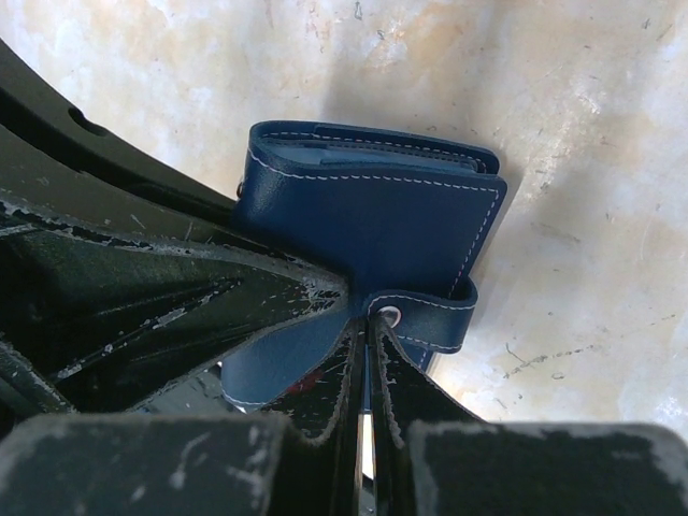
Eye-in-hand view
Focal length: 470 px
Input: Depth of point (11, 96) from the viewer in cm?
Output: Approx. 9.8 cm
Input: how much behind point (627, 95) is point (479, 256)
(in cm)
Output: Approx. 3.5 cm
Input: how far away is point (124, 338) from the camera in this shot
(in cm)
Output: Approx. 11.8 cm
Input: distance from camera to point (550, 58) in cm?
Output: Approx. 12.7 cm
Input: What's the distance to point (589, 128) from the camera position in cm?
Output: Approx. 12.6 cm
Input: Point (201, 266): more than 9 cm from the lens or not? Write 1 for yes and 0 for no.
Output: 1
